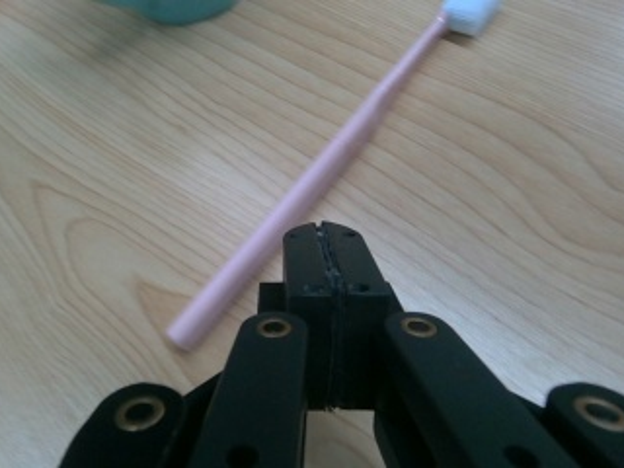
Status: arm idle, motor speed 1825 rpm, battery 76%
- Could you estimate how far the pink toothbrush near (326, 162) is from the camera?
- I'd estimate 15.8 centimeters.
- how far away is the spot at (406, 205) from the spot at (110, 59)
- About 15.9 centimeters, straight-line.
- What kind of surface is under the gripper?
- Light wood-grain surface
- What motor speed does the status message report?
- 1825 rpm
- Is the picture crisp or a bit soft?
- A bit soft
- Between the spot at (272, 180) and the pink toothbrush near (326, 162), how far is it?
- Approximately 2.1 centimeters.
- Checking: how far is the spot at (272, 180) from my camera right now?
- Roughly 15.7 centimeters.
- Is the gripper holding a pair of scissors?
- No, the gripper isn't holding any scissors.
